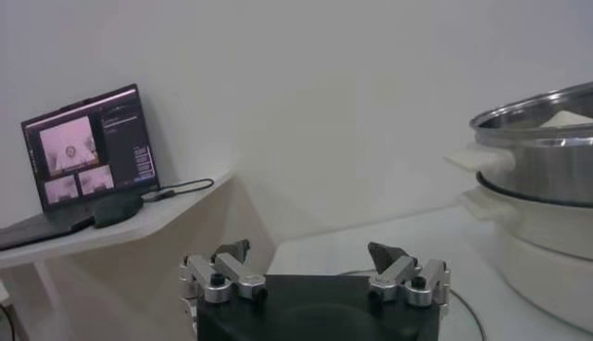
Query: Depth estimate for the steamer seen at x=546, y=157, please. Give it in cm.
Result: about 28.3 cm
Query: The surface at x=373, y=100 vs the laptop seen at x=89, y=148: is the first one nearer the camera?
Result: yes
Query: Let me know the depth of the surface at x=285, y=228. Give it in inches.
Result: about 29.5 in
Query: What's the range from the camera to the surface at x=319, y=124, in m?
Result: about 0.687 m
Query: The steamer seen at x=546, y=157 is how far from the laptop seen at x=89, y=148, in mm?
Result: about 910 mm
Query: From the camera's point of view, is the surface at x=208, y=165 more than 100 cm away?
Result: no
